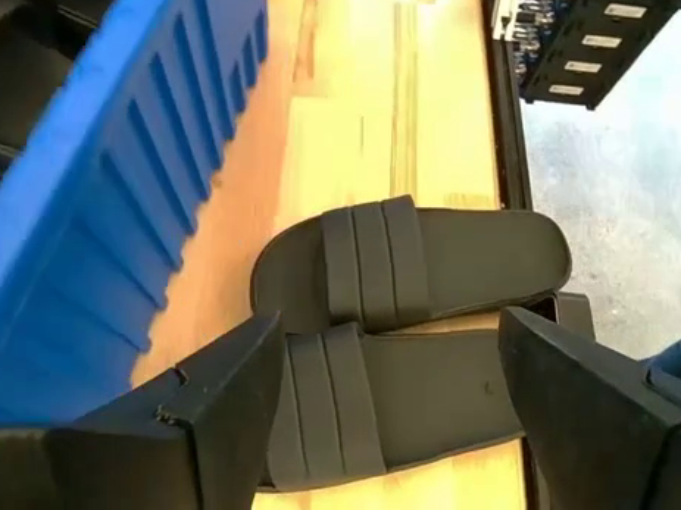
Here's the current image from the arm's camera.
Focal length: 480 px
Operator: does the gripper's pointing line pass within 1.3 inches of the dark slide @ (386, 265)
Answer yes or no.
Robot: No
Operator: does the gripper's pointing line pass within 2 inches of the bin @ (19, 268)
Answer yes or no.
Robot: No
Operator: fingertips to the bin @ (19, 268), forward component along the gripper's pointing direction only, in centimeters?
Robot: 5.7 centimeters
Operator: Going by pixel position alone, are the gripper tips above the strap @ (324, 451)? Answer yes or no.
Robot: Yes
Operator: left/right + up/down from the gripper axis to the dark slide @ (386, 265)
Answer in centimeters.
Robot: Right 2.2 centimeters / down 6.3 centimeters
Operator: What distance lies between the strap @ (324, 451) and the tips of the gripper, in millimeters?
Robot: 186 millimeters
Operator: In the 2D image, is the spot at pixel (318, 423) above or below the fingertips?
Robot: Below
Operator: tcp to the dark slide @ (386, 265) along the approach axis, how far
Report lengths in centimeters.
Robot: 20.0 centimeters
